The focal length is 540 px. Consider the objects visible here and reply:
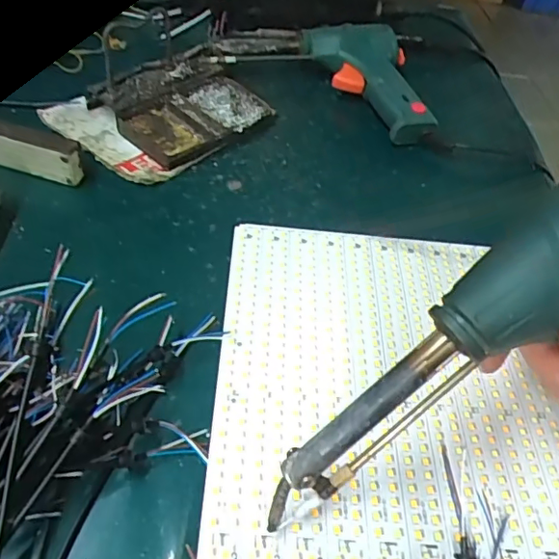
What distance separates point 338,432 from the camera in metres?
0.21

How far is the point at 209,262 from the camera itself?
344 millimetres

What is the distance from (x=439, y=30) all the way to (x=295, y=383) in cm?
44.4

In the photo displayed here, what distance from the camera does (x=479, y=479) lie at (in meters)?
0.26

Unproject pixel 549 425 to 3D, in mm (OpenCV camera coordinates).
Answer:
(142, 77, 283)

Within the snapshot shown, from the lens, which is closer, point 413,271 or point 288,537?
point 288,537

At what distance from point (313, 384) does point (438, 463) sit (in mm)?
72

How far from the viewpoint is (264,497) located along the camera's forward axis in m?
0.24

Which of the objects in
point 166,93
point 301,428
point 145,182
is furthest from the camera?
point 166,93

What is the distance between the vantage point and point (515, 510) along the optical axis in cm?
25.0

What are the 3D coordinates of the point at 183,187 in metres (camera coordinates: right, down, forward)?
(-0.069, -0.066, 0.386)

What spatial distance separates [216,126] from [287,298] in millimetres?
171

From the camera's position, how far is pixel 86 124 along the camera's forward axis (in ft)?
1.37

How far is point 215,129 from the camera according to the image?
0.42 metres

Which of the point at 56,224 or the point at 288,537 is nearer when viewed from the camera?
the point at 288,537

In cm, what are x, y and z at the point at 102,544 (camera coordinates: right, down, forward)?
(-7.5, 11.2, 22.9)

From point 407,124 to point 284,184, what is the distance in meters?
0.12

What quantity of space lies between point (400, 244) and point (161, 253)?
0.16 meters

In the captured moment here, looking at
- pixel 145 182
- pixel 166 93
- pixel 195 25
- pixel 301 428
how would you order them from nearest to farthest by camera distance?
pixel 301 428
pixel 145 182
pixel 166 93
pixel 195 25

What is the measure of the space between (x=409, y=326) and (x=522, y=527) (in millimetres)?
117

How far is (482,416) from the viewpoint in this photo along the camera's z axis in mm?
282

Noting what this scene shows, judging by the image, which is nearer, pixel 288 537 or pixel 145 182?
pixel 288 537

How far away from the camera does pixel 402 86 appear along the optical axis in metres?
0.47
